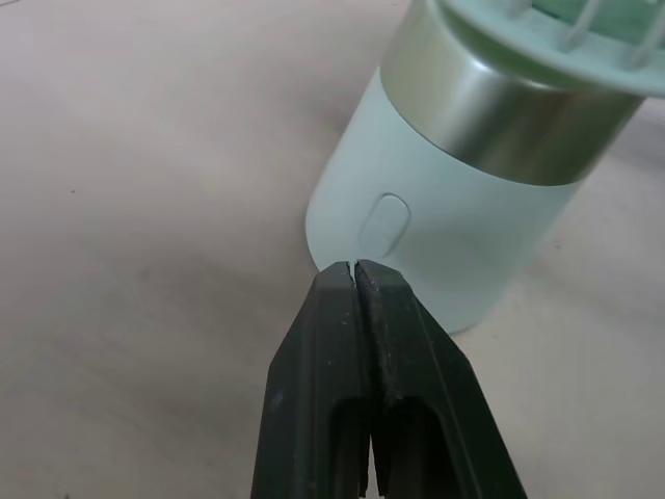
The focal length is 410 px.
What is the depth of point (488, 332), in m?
0.146
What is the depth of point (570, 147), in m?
0.097
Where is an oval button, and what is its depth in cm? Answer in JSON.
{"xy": [388, 224], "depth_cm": 11.9}
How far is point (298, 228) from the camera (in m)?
0.156
